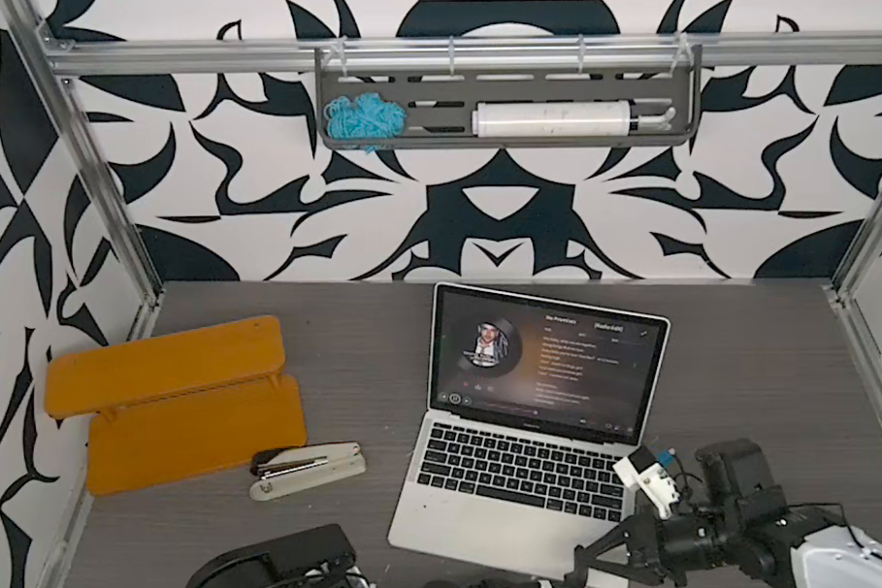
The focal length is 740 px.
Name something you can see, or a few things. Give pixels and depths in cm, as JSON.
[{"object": "teal scrubber ball", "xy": [367, 118], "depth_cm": 92.0}, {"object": "white roll on shelf", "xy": [492, 118], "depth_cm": 90.7}, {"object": "beige black stapler", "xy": [278, 471], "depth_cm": 97.8}]
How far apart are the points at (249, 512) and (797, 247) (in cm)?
95.4
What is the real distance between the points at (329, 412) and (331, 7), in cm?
53.4
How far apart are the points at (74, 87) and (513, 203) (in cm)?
63.0
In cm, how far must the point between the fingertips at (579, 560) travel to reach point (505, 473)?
20.5
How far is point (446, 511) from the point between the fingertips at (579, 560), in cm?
20.9
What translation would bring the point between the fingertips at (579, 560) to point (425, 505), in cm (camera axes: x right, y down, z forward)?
-17.8, -3.2, 14.6
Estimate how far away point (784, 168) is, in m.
1.099
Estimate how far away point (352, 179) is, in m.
1.111
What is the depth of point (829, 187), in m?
1.119
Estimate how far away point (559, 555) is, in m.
0.918
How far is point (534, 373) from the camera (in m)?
0.987
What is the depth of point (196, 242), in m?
1.189
